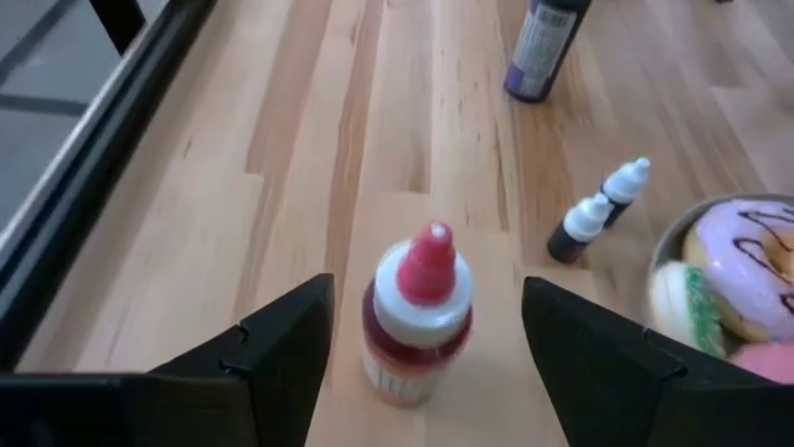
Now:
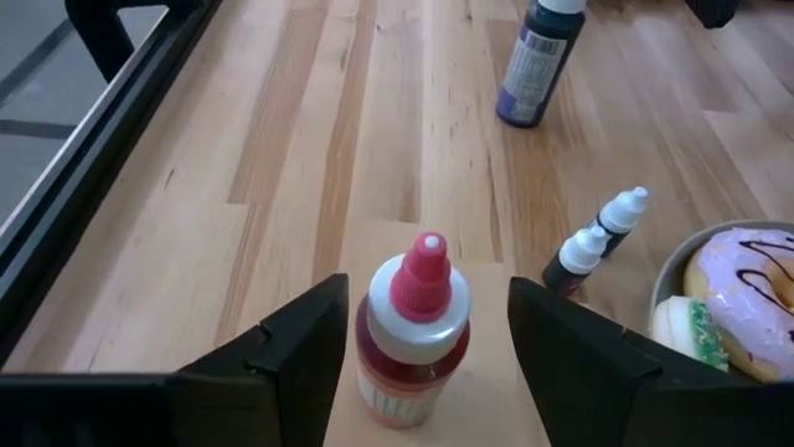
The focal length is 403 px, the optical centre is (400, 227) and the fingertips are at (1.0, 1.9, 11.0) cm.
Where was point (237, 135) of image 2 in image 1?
[252, 107]
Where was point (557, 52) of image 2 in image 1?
[567, 26]
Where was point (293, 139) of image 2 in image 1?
[306, 111]
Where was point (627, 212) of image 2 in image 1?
[630, 183]
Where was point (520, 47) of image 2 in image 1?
[530, 21]
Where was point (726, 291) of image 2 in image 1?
[722, 258]
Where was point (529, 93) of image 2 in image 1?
[537, 68]
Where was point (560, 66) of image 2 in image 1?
[568, 40]
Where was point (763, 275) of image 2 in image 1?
[758, 243]
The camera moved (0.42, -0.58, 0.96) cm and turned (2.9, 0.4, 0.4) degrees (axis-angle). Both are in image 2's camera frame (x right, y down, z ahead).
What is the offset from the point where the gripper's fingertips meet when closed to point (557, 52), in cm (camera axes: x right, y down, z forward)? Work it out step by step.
Match in image 1: (567, 26)
Lens distortion: small
Without the rotation = (567, 26) rotated by (-2.9, -0.4, -0.4) degrees = (559, 50)
Parallax in x = 559 - 557 = 2 px, too small to triangulate
Estimated depth ≈ 23.9 cm
Right of the camera = (x - centre x) * depth / focal length = (557 - 400) * 23.9 / 403 = 9.3 cm
Down from the camera = (y - centre y) * depth / focal length = (52 - 227) * 23.9 / 403 = -10.4 cm
From the fingertips = (right, down, depth) - fingertips = (9.3, -10.4, 23.9) - (1.0, 1.9, 11.0) = (8.3, -12.3, 12.9) cm
Between the fingers? no
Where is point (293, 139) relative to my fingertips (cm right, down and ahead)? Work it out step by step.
Match in image 1: (306, 111)
Lens distortion: small, but the shift is too small to rely on once the turn is undone
Estimated depth ≈ 26.6 cm
Right of the camera = (x - centre x) * depth / focal length = (293 - 400) * 26.6 / 403 = -7.1 cm
Down from the camera = (y - centre y) * depth / focal length = (139 - 227) * 26.6 / 403 = -5.8 cm
From the fingertips = (right, down, depth) - fingertips = (-7.1, -5.8, 26.6) - (1.0, 1.9, 11.0) = (-8.1, -7.7, 15.6) cm
Between the fingers? no
